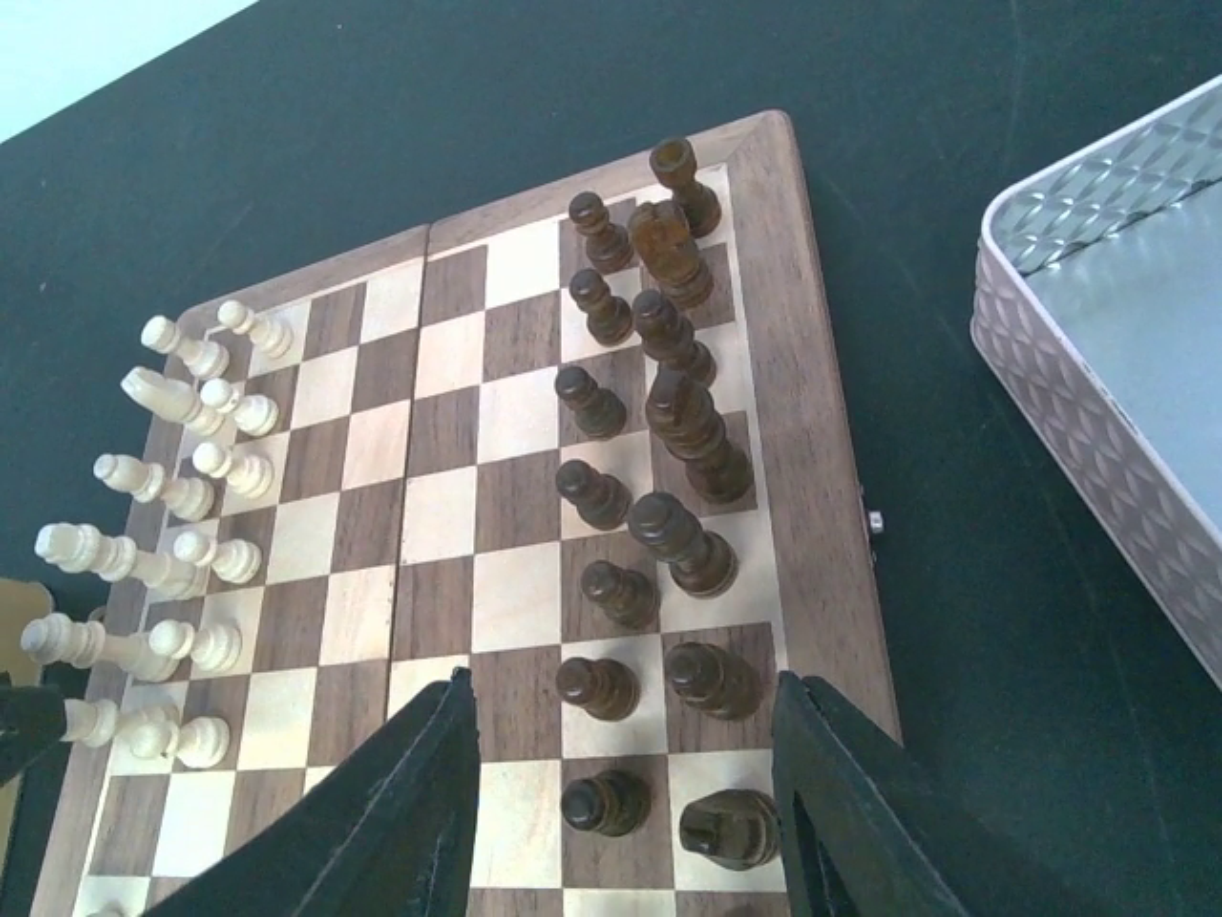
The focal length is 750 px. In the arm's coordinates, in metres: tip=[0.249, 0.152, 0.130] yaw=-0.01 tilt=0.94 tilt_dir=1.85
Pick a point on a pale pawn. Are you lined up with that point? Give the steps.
Pale pawn: at (205, 358)
Going straight down, the gripper lands at: (792, 763)
Gap right in the image: about -0.222 m
Gap up in the image: about 0.160 m
Image right, in the arm's axes = (cos(yaw), sin(yaw)) = (cos(-0.01), sin(-0.01)) = (1.000, -0.010)
Image up, in the arm's axes = (-sin(yaw), cos(yaw)) = (0.010, 1.000)
Move = gap right * image right + gap up * image up = -0.222 * (1.000, -0.010) + 0.160 * (0.010, 1.000) = (-0.220, 0.162) m
Goal = tip + move = (0.249, 0.152) + (-0.220, 0.162) = (0.029, 0.314) m
Distance to move = sqrt((-0.220)^2 + 0.162^2) = 0.273 m
Lined up (within 0.02 m)? 0.273 >= 0.02, so no
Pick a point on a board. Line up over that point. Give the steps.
Board: at (426, 553)
Going straight down, the gripper lands at: (792, 763)
Gap right in the image: about -0.105 m
Gap up in the image: about 0.063 m
Image right, in the arm's axes = (cos(yaw), sin(yaw)) = (cos(-0.01), sin(-0.01)) = (1.000, -0.010)
Image up, in the arm's axes = (-sin(yaw), cos(yaw)) = (0.010, 1.000)
Move = gap right * image right + gap up * image up = -0.105 * (1.000, -0.010) + 0.063 * (0.010, 1.000) = (-0.104, 0.064) m
Goal = tip + move = (0.249, 0.152) + (-0.104, 0.064) = (0.145, 0.216) m
Distance to move = sqrt((-0.104)^2 + 0.064^2) = 0.122 m
Lined up before moving (within 0.02 m)? 0.122 >= 0.02, so no
